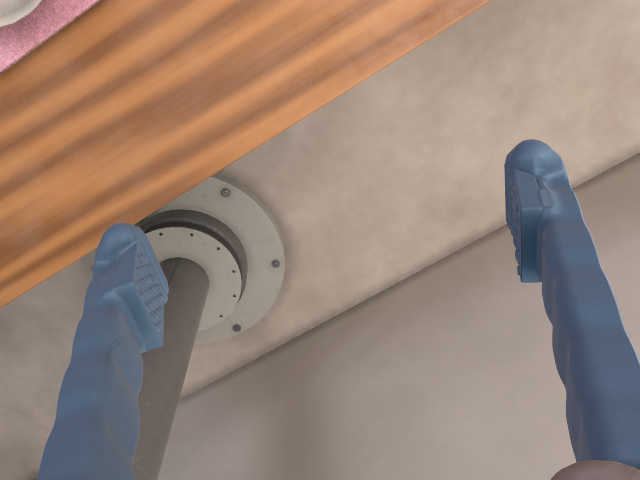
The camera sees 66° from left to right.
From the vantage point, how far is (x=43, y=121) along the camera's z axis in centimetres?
52.2

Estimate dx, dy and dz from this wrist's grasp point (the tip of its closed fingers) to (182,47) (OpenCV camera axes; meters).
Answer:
(-0.142, -0.189, 0.323)

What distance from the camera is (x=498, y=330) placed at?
1110 mm

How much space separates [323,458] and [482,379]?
38.8cm

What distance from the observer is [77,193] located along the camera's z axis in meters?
0.56

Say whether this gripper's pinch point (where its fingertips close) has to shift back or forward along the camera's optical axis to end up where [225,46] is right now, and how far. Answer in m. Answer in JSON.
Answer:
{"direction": "forward", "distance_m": 0.325}

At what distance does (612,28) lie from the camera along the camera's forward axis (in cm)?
120.5

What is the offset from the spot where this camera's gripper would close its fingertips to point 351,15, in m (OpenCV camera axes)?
(0.030, -0.220, 0.320)

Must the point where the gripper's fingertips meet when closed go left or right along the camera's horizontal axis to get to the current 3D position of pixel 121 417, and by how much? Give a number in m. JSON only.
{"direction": "left", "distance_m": 0.048}

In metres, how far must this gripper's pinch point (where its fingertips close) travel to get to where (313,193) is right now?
1.17

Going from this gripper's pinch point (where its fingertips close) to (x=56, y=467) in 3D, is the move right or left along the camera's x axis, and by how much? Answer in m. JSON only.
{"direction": "left", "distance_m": 0.051}

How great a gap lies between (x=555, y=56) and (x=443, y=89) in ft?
0.94

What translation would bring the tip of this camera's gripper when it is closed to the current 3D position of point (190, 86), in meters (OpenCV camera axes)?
(-0.138, -0.154, 0.339)

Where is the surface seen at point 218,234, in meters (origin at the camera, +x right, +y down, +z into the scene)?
(-0.260, -0.014, 1.258)

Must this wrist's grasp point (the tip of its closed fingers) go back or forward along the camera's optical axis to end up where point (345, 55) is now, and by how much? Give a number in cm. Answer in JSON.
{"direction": "forward", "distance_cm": 33.6}

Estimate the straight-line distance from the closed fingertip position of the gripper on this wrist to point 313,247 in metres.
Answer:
1.23

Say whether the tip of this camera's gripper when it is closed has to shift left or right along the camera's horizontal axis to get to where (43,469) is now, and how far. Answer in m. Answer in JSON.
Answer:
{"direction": "left", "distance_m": 0.054}

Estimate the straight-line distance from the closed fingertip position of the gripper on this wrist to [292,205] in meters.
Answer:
1.18

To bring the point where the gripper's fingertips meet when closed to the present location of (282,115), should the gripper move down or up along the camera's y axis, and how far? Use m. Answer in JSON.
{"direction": "up", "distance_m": 0.129}

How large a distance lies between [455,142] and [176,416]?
1175mm
